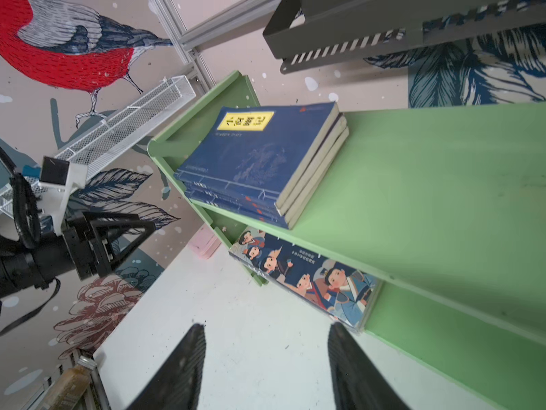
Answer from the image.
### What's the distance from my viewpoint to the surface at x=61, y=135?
50.8 centimetres

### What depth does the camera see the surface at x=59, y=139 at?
50.6 centimetres

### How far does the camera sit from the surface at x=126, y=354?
53.4 centimetres

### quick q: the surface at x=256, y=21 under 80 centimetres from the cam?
Yep

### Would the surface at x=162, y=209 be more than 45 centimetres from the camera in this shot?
Yep

